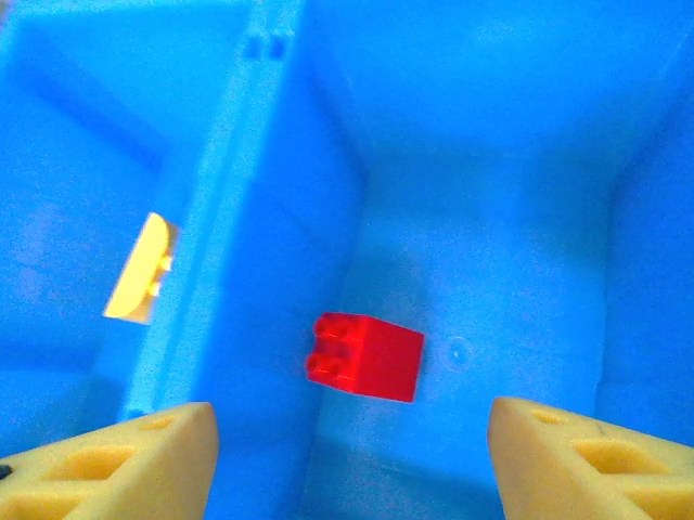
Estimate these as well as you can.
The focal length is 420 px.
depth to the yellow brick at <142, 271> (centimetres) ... 23.7
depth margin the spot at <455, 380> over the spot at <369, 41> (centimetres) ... 3.4
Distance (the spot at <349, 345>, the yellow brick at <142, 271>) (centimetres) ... 13.3
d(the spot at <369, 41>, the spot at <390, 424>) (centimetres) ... 17.3
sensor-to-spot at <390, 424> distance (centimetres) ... 20.7
